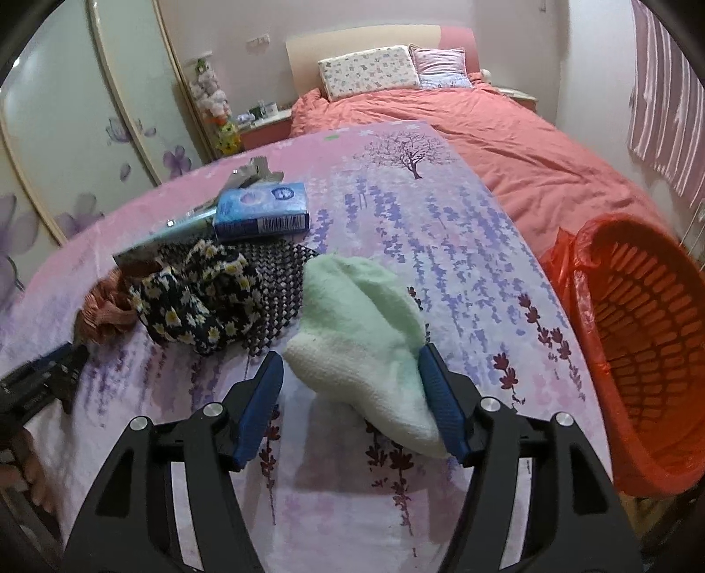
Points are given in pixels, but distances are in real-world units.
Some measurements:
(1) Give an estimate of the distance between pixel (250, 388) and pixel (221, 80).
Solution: About 2337 mm
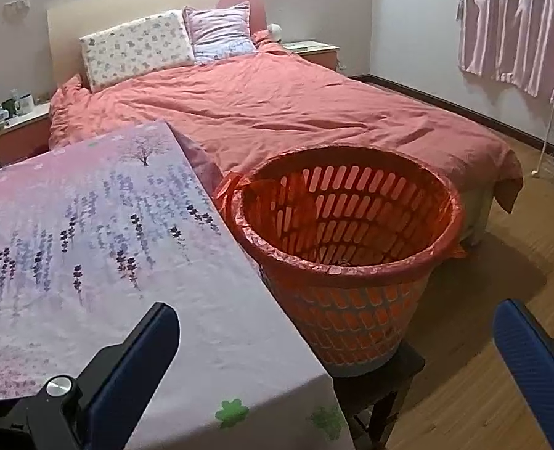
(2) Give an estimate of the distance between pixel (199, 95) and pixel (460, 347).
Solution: About 1467 mm
